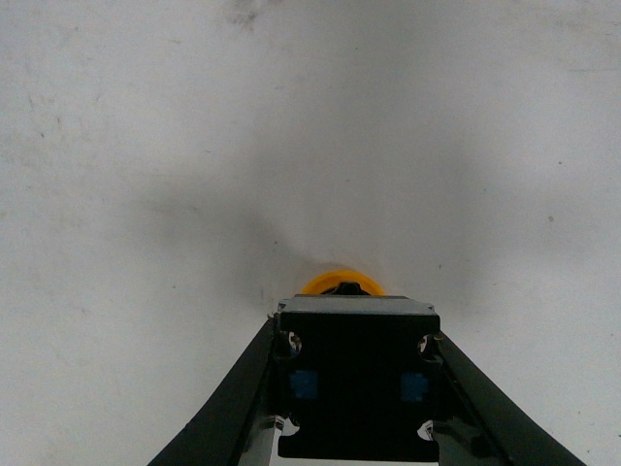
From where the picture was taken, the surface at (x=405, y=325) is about 79 mm away.
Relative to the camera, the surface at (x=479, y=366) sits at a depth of 152 mm.
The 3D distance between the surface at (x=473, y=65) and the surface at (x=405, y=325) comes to 125 mm.
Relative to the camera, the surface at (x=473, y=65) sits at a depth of 155 mm.
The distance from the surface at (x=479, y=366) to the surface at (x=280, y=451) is 102 mm.
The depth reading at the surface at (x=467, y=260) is 153 mm.
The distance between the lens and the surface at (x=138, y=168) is 159 mm.
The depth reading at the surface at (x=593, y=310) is 151 mm.
